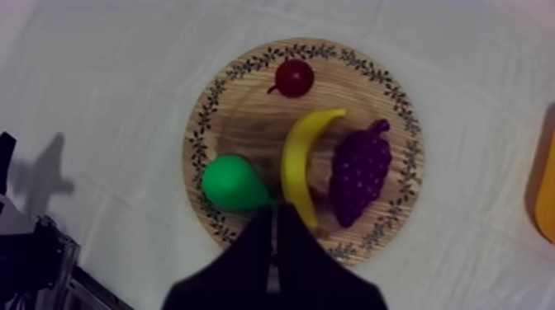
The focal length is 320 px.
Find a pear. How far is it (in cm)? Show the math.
Location: (231, 183)
Endpoints: (216, 157), (247, 210)
Span in pixels = √((247 − 216)² + (210 − 157)²) = 61 px
Physical span ≈ 7.0 cm
Depth = focal length × physical span / span in pixels = 320 × 7.0 / 61 = 36.7 cm
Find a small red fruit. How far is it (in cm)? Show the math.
Location: (293, 77)
Endpoints: (275, 74), (313, 83)
Span in pixels = √((313 − 275)² + (83 − 74)²) = 39 px
Physical span ≈ 4.8 cm
Depth = focal length × physical span / span in pixels = 320 × 4.8 / 39 = 39.4 cm
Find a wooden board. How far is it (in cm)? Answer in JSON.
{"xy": [239, 124], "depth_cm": 40.8}
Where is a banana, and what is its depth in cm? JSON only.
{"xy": [301, 165], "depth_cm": 36.4}
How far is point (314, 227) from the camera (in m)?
0.381
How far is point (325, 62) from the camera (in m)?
0.404
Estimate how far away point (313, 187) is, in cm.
38.9
